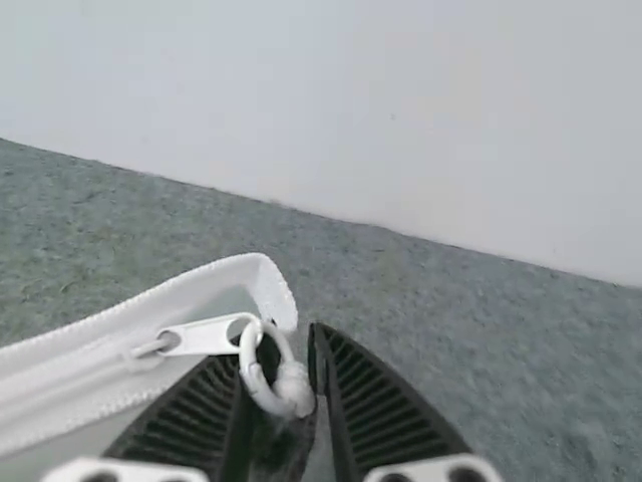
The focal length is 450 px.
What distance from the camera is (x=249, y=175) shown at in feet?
1.60

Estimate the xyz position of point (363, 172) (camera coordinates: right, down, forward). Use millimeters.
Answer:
(34, -72, 467)

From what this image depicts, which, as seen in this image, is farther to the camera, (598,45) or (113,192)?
(113,192)

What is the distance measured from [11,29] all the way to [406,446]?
1.676 ft

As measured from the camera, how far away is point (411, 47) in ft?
1.26

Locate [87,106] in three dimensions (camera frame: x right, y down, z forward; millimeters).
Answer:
(-247, -137, 462)

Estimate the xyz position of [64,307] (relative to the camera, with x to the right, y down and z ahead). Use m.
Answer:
(-0.200, 0.050, 0.342)

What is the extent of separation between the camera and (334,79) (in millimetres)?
411

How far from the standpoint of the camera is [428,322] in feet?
1.33

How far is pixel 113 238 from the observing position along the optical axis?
1.323 ft

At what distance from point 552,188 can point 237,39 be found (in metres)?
0.33

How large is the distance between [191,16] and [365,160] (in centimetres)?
20.4

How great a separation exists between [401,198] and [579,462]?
27.7 centimetres

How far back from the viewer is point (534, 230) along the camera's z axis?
0.49 metres

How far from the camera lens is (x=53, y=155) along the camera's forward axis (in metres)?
0.47

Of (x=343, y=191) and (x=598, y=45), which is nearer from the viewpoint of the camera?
(x=598, y=45)

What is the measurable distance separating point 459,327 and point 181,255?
25.8 centimetres

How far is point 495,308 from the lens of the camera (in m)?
0.44

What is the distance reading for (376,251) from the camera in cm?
46.5

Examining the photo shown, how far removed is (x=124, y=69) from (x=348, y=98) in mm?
217
